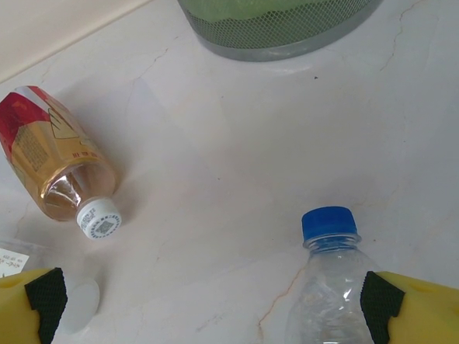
Please report the distance between the fingertips and the amber white-capped bottle. Report lengths in centimetres. Round it. Tell me briefly.
approx 19 cm

